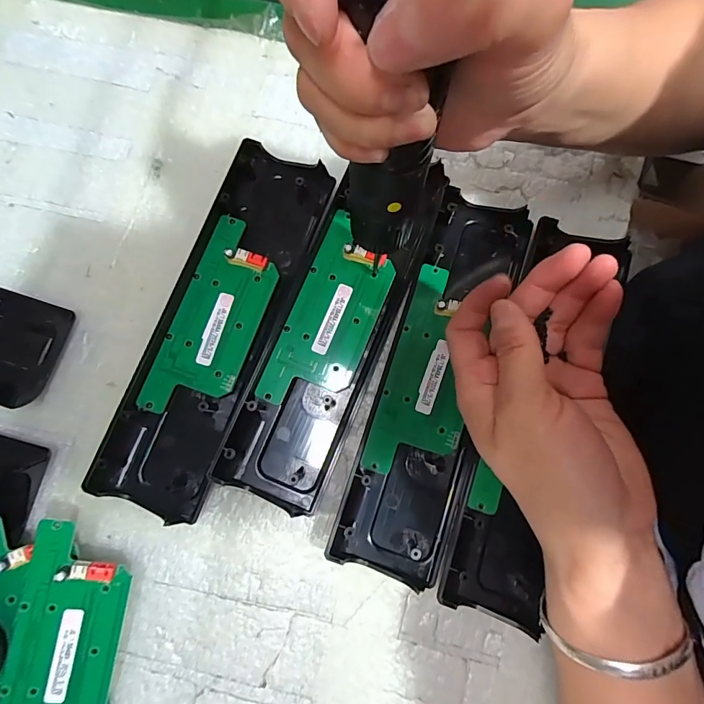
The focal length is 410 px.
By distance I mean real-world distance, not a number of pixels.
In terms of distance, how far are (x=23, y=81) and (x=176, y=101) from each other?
0.122 metres

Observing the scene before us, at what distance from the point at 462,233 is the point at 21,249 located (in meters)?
0.311

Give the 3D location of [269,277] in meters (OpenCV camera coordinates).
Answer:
(-0.056, -0.051, 0.278)

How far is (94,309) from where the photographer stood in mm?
287

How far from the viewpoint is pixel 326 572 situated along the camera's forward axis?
0.257m

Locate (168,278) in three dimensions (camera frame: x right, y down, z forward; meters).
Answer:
(-0.128, -0.051, 0.289)

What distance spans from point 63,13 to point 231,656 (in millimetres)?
484

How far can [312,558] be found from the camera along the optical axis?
257 mm

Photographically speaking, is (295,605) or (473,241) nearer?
(295,605)

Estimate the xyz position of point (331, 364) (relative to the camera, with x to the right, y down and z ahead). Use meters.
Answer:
(-0.013, 0.008, 0.267)

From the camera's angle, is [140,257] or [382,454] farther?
[140,257]

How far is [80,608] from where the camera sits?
240 millimetres

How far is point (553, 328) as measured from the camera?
0.197 meters

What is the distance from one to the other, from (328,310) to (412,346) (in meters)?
0.060

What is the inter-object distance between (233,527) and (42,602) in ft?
0.347

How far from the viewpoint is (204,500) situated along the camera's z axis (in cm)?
26.5

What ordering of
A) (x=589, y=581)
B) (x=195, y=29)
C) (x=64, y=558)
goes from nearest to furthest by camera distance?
(x=589, y=581)
(x=64, y=558)
(x=195, y=29)

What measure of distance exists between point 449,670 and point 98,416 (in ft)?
0.880

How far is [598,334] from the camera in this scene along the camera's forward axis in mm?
186

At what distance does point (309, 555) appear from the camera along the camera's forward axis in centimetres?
25.7

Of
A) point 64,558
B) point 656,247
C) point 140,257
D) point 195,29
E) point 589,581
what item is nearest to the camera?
point 589,581

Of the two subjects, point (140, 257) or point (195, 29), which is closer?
point (140, 257)

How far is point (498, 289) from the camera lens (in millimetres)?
200
